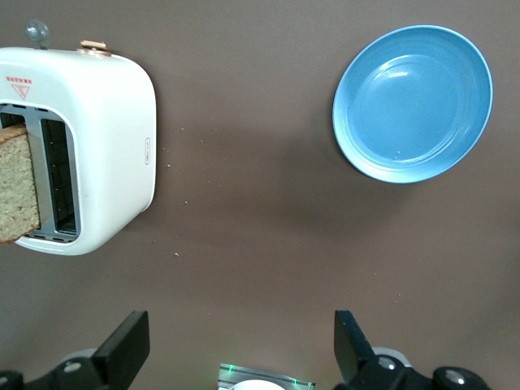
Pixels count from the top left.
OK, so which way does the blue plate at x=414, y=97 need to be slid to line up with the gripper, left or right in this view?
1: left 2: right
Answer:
1: left
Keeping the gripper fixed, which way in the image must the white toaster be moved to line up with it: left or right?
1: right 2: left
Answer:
1: right
